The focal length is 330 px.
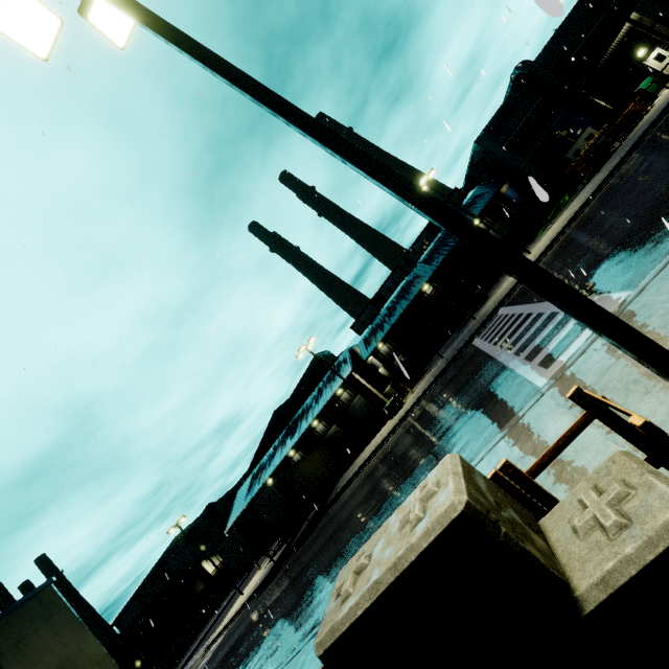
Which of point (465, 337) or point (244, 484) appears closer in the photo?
point (465, 337)

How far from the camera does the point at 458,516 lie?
2469 millimetres

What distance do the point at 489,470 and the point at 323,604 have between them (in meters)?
8.03

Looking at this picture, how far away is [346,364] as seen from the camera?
34.9 m

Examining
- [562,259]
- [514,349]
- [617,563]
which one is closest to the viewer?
[617,563]

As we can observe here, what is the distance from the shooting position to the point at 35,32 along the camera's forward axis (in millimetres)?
4816

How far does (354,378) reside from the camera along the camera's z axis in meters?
38.5

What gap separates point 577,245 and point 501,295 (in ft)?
26.4

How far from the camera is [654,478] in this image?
2.46 metres

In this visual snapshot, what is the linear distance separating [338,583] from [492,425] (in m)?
7.05

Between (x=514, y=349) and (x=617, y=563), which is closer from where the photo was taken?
(x=617, y=563)

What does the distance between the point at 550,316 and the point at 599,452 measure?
26.6 feet

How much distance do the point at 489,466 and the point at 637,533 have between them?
4891mm

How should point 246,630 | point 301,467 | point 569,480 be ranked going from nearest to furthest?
point 569,480, point 246,630, point 301,467

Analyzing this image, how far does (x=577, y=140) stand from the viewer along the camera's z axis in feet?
99.7

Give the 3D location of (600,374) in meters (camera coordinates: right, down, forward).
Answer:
(4.52, 0.68, 5.68)

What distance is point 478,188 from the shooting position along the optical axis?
38750 mm

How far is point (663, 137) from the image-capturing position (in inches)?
598

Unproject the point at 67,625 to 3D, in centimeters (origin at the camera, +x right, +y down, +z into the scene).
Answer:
(-413, 450, 517)

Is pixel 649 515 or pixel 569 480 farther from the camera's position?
pixel 569 480

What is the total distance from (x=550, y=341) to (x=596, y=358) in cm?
373

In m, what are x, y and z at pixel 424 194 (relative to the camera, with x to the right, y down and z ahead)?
(0.89, -1.37, 3.29)

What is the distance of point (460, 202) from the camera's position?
42906 millimetres
